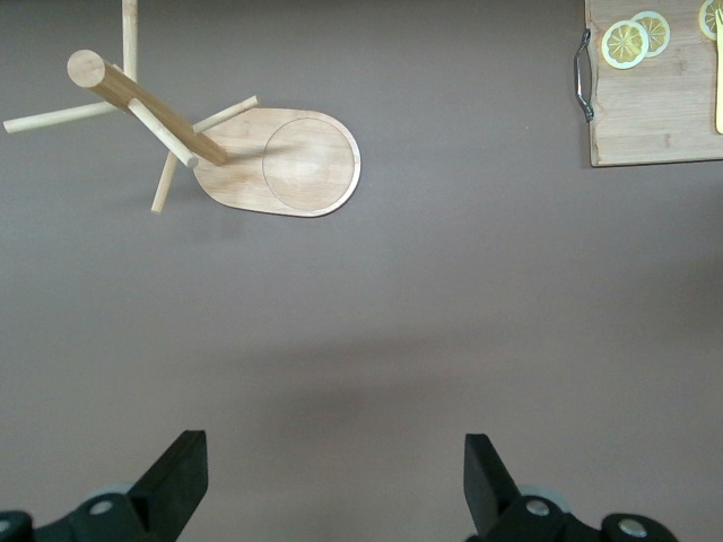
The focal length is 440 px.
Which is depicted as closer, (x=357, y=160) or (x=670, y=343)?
(x=357, y=160)

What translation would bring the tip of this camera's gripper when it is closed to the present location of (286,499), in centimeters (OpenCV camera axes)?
(-10.0, 25.1, 44.4)

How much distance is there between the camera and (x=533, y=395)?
60.9 centimetres

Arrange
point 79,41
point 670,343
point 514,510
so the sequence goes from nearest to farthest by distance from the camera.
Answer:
1. point 514,510
2. point 79,41
3. point 670,343

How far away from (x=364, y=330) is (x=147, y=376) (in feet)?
0.989

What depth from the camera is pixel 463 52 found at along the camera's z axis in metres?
0.577

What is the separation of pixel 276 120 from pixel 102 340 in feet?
1.233

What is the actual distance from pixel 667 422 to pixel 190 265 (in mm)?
701

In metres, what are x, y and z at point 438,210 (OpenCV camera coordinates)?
(0.099, -0.088, 0.589)

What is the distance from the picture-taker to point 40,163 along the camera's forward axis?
22.39 inches

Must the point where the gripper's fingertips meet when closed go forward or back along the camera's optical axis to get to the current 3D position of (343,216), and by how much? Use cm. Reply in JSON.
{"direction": "forward", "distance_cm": 42.1}

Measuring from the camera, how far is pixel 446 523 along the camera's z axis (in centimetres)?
61.8

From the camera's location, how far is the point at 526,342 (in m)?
0.604

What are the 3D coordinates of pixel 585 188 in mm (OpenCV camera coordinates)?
(301, -120, 593)

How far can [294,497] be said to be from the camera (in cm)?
60.8

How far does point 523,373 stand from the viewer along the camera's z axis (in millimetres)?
607

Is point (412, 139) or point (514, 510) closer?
point (514, 510)

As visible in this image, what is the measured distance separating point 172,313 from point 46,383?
7.73 inches

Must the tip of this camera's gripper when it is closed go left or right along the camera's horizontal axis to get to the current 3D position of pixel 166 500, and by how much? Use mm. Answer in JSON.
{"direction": "left", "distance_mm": 44}

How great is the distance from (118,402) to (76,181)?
302 millimetres

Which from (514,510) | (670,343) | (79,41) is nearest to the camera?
(514,510)

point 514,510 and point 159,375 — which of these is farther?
point 159,375

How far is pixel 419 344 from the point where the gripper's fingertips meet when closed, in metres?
0.445

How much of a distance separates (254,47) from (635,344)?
2.156 ft

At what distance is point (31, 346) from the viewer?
1.915ft

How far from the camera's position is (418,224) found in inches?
23.20

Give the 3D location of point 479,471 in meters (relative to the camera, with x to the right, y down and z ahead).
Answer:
(0.034, 0.058, 0.128)
